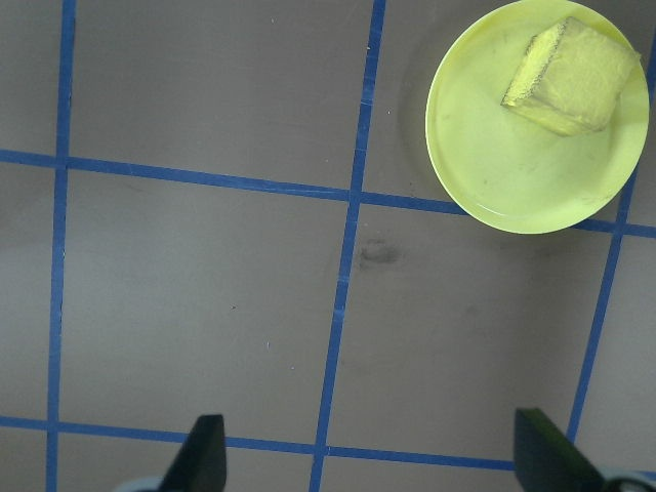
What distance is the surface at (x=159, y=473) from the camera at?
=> 43.8 cm
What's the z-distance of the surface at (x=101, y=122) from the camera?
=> 38.1 cm
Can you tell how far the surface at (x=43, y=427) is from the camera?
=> 42.5 cm
